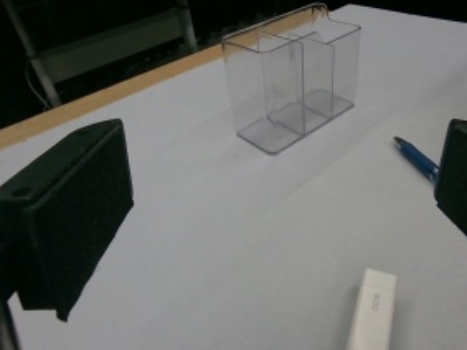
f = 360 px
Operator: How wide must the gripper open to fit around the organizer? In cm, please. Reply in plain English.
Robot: It's about 12.9 centimeters across.
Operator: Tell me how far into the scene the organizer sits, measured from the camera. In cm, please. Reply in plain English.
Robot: It's roughly 31.8 centimeters from the lens.
